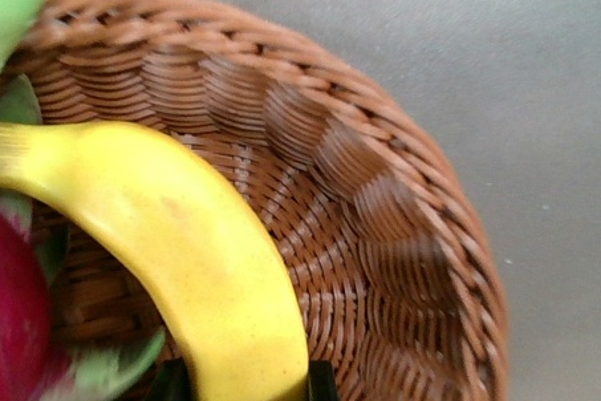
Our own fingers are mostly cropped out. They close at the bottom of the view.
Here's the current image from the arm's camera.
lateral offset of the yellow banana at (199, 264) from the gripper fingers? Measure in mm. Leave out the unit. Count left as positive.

11

